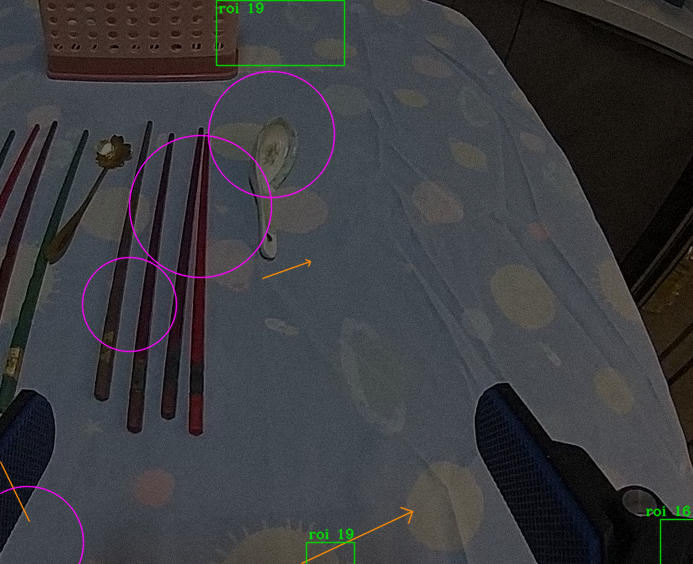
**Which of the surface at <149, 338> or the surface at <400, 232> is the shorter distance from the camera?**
the surface at <149, 338>

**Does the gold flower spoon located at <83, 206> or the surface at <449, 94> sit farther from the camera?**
the surface at <449, 94>

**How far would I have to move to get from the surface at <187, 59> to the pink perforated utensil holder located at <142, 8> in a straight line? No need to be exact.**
66 mm

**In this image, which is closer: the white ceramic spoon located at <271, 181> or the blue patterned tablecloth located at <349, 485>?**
the blue patterned tablecloth

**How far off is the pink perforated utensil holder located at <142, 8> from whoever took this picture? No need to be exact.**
369 mm

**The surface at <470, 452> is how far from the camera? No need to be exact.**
268 mm

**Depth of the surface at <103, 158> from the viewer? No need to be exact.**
340 mm

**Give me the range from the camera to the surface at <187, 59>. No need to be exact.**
421 mm

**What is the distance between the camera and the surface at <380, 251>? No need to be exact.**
345 mm

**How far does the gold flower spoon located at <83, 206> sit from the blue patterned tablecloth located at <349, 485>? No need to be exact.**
245 mm

